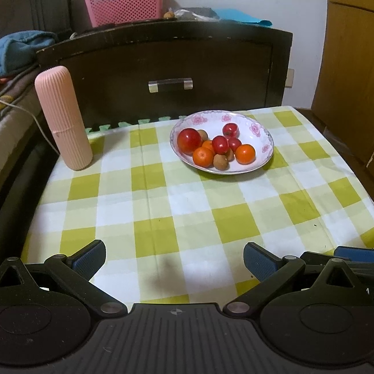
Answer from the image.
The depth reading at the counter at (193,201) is 30.7 cm.
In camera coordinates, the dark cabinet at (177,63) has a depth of 37.5 cm.
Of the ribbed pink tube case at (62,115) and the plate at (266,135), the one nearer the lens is the ribbed pink tube case.
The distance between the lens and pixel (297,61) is 73.0 cm.
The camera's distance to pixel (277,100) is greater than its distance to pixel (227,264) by 21.2 cm.
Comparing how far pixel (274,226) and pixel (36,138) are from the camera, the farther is pixel (36,138).
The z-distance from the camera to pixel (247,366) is 3.6 cm.
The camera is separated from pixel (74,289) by 6.6 cm.
